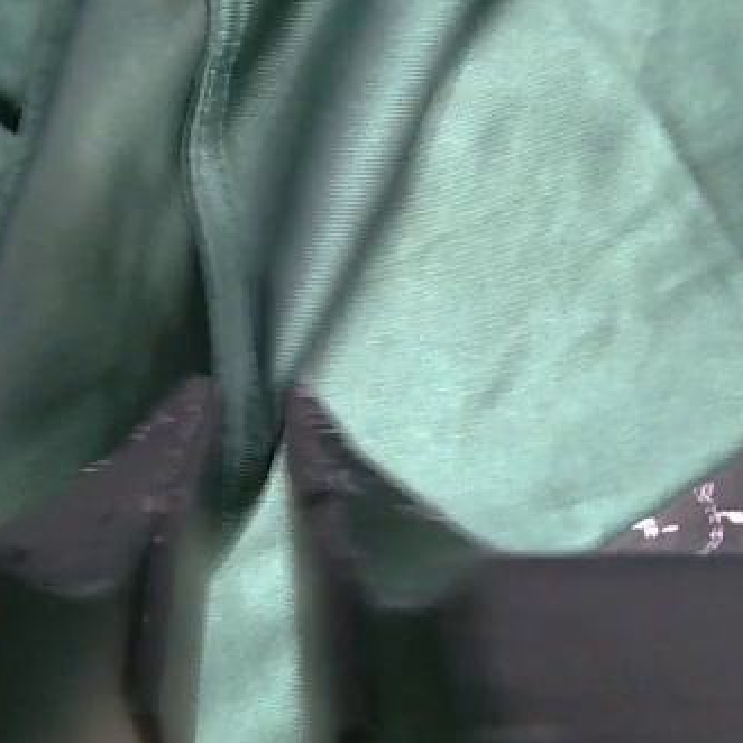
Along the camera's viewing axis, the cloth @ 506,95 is 18 cm out.
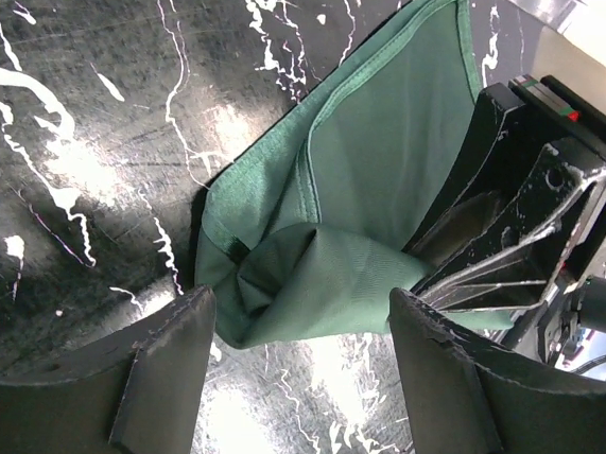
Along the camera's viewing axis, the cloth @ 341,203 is 22 cm out.
